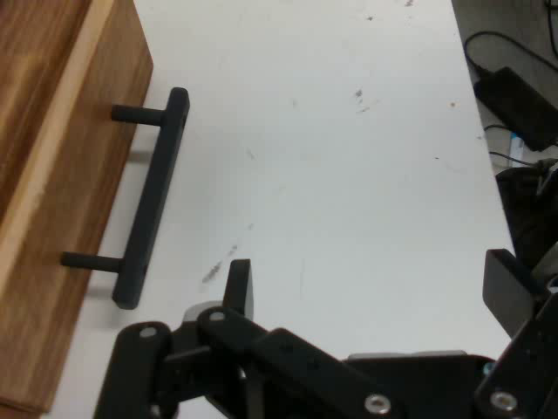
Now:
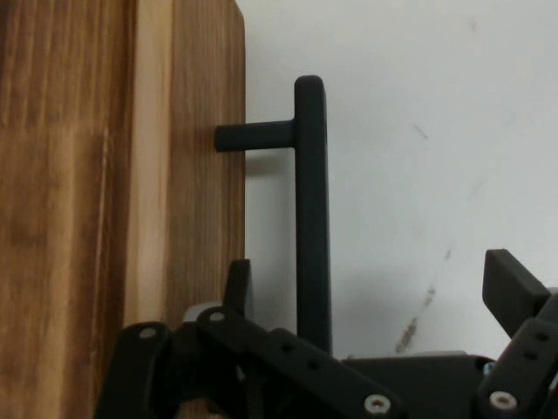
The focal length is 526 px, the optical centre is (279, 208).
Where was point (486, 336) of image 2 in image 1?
[259, 278]
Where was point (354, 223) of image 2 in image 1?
[193, 200]
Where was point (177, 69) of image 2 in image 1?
[99, 53]
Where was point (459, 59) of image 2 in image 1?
[281, 120]
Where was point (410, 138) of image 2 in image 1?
[242, 157]
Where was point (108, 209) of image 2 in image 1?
[34, 103]
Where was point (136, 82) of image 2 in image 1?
[72, 50]
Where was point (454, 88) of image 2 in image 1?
[275, 135]
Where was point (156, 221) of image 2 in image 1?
[61, 121]
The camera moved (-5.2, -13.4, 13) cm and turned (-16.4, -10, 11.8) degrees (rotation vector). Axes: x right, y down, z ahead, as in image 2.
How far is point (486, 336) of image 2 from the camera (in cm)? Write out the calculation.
Match in image 1: (259, 278)
Lens distortion: small
Corrected for the turn = (259, 278) rotated by (16.4, 10, -11.8) degrees = (351, 120)
Disparity in y = 120 - 336 = -216 px
Pixels from centre = 120 - 208 = -88 px
Depth = (focal length * move down - pixels from centre * move ahead) / disparity = (526 * (-13.4) - (-88) * 13) / (-216) = (-7048.4 - (-1144)) / (-216) = -5904.4 / (-216) = 27.3 cm
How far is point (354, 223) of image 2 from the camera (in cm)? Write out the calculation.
Match in image 1: (193, 200)
Lens distortion: small
Corrected for the turn = (193, 200) rotated by (16.4, 10, -11.8) degrees = (268, 55)
Disparity in y = 55 - 223 = -168 px
Pixels from centre = 55 - 208 = -153 px
Depth = (focal length * move down - pixels from centre * move ahead) / disparity = (526 * (-13.4) - (-153) * 13) / (-168) = (-7048.4 - (-1989)) / (-168) = -5059.4 / (-168) = 30.1 cm
